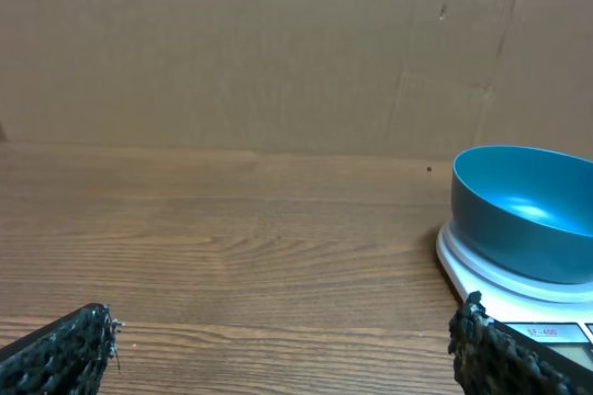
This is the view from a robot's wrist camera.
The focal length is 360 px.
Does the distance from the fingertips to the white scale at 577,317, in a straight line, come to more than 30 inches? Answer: no
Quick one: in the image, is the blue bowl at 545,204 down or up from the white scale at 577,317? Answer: up
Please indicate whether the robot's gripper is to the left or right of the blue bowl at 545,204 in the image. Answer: left
